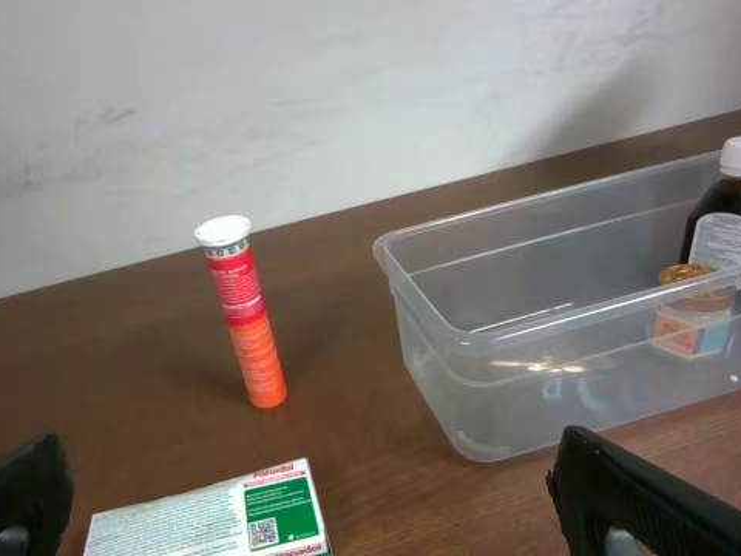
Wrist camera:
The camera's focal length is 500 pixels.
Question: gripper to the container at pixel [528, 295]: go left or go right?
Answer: right

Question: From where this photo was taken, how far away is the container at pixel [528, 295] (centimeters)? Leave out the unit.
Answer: 38.6

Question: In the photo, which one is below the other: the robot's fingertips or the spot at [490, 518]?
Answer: the spot at [490, 518]

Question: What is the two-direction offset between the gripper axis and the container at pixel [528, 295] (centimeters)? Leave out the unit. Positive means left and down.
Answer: -16.4, 10.9

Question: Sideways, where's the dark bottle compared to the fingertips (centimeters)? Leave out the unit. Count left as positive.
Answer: -29.2

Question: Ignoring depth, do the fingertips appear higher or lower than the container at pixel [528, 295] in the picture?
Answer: lower

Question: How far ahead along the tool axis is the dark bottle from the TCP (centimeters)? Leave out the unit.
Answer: 25.6

